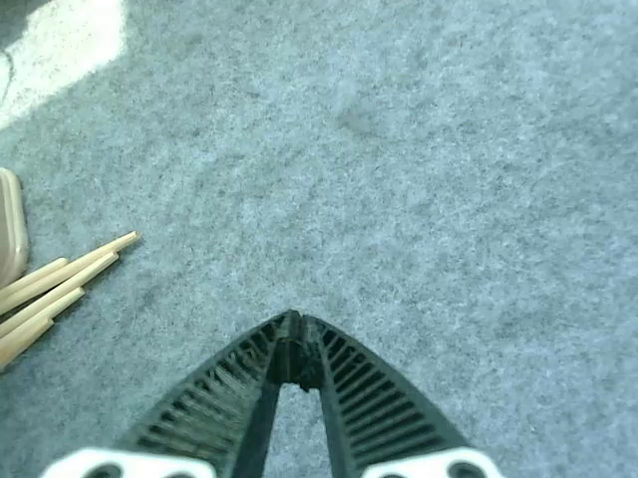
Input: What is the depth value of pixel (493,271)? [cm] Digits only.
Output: 15.9
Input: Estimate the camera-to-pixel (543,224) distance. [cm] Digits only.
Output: 16.1
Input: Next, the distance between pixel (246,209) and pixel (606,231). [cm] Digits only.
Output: 13.6
